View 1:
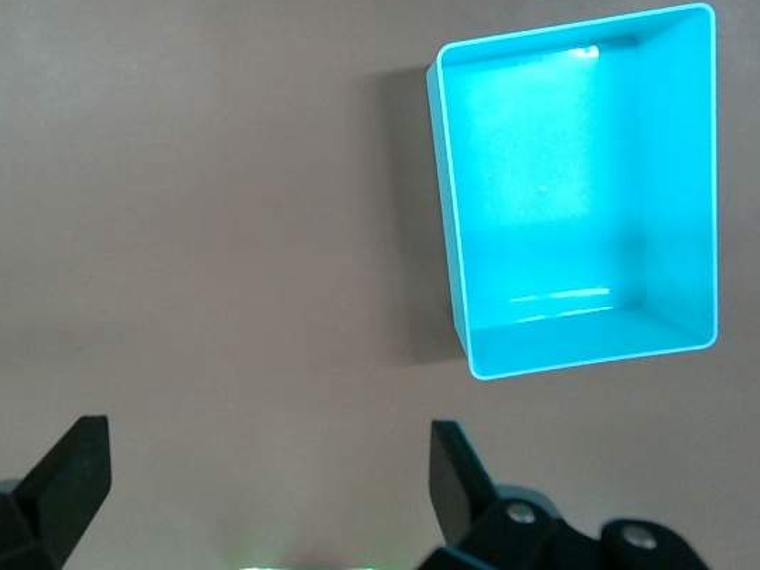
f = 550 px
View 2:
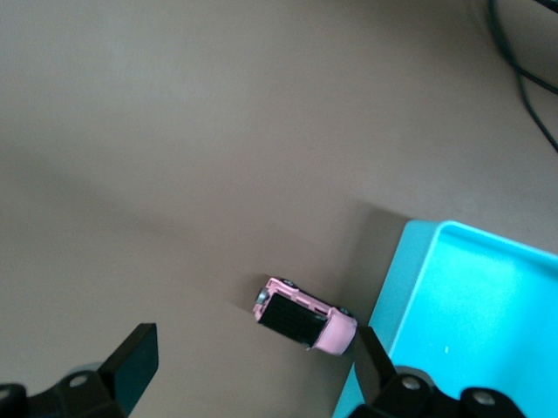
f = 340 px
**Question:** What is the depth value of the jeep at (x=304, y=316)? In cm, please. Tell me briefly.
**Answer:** 38.4 centimetres from the camera.

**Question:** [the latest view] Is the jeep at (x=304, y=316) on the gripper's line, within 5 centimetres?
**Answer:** nope

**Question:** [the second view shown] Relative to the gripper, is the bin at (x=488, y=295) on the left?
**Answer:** nope

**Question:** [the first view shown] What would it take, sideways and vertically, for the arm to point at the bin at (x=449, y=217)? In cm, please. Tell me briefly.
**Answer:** The move is 15.2 centimetres right and 3.1 centimetres up.

